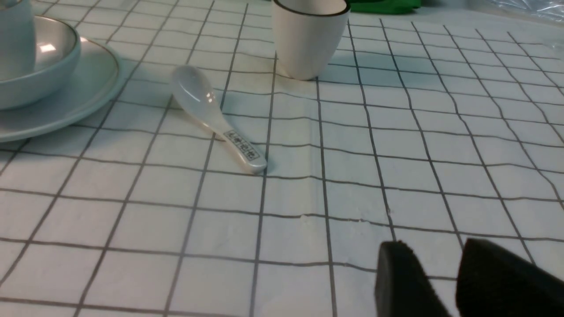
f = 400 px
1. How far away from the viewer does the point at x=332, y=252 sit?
10.4 inches
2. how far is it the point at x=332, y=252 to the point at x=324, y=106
6.8 inches
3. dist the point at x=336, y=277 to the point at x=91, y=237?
6.2 inches
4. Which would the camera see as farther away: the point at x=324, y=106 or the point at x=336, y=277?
the point at x=324, y=106
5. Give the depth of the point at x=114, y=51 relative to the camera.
15.6 inches
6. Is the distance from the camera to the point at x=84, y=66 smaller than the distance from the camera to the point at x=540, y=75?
yes
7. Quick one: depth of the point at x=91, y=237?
10.1 inches
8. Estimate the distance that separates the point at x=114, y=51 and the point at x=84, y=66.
1.3 inches
